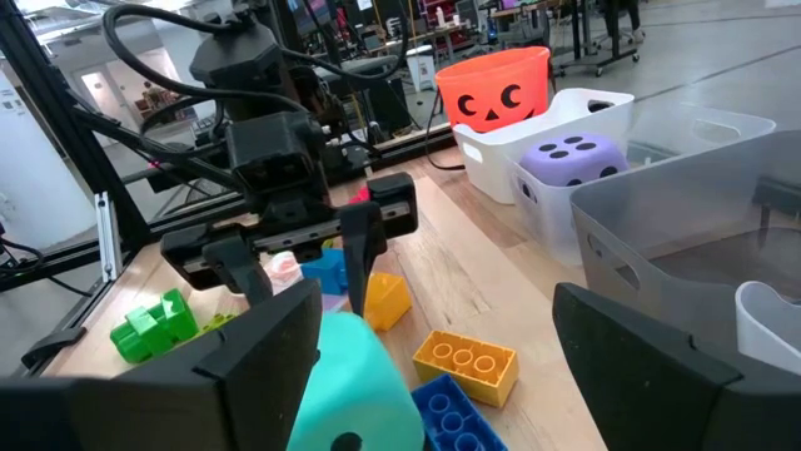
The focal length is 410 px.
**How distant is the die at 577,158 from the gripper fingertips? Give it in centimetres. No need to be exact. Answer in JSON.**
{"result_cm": 30}

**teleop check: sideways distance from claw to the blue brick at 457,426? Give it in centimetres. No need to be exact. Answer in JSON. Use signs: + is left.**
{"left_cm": -2}

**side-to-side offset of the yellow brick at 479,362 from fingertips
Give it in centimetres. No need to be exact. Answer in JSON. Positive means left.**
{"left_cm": -4}

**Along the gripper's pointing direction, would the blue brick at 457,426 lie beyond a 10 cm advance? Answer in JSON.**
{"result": false}

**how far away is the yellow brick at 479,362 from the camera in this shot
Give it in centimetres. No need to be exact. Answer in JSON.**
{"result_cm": 27}

